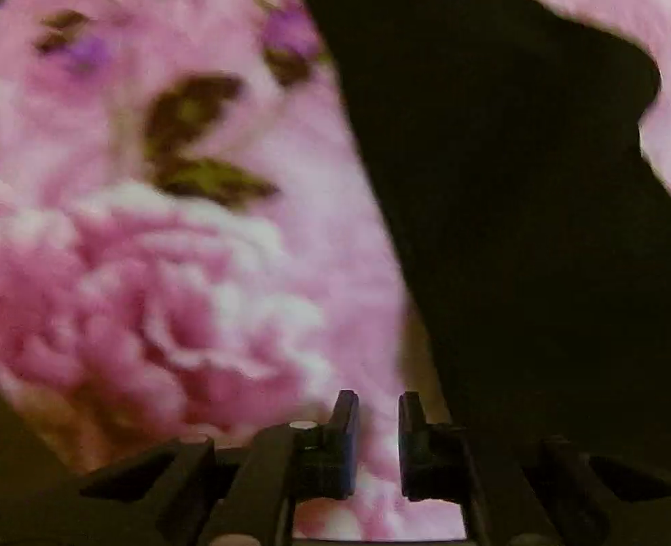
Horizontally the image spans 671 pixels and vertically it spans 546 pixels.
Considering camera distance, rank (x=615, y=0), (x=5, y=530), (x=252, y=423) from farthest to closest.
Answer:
(x=615, y=0) > (x=252, y=423) > (x=5, y=530)

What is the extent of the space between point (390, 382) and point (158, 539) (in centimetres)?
15.3

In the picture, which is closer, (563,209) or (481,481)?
(481,481)

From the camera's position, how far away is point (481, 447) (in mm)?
89

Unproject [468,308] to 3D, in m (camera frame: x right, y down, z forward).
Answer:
(0.057, 0.015, 0.214)

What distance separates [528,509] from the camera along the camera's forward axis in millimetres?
66

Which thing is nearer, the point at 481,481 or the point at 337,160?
the point at 481,481

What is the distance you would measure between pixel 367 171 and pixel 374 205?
0.016 meters

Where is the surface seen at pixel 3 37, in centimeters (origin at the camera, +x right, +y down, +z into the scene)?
(-16.9, -11.6, 19.3)

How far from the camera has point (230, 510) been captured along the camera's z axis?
0.072 m

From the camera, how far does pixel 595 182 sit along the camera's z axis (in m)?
0.232

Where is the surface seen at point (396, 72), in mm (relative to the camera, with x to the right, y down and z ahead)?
(28, -97, 233)

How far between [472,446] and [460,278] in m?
0.136

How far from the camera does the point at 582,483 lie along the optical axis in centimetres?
6.9

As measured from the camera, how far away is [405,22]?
0.779 ft

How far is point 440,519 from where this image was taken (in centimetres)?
19.8

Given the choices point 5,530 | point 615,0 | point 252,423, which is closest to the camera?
point 5,530

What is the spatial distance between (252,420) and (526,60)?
0.222 metres

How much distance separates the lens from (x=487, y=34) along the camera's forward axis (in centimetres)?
24.1

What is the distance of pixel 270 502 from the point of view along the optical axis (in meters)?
0.074

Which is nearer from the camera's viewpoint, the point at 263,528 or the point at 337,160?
the point at 263,528

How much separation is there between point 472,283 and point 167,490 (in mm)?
172

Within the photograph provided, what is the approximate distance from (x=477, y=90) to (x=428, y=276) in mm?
98
